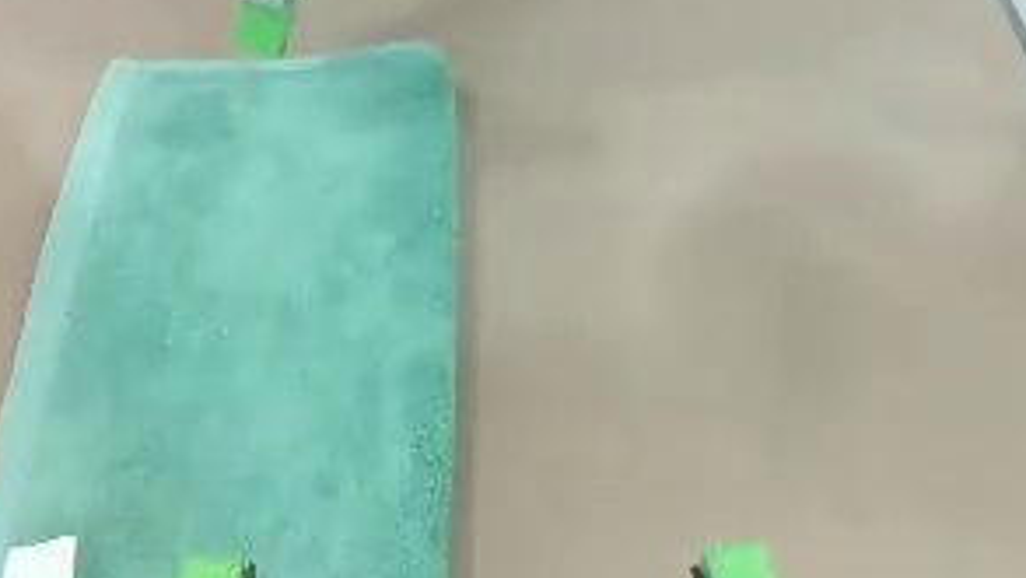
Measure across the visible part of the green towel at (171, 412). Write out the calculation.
Real size: about 17.5 cm
Edges: (4, 403), (451, 427)
Apparent size = sqrt((451 - 4)^2 + (427 - 403)^2) = 448 px
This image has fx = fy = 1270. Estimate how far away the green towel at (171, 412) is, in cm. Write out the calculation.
Depth = focal length * real size / apparent size = 1270 * 17.5 / 448 = 49.6 cm
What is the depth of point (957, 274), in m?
0.544
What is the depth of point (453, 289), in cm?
52.0
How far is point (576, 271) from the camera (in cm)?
53.4
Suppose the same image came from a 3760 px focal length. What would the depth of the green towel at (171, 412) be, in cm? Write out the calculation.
Depth = focal length * real size / apparent size = 3760 * 17.5 / 448 = 146.9 cm
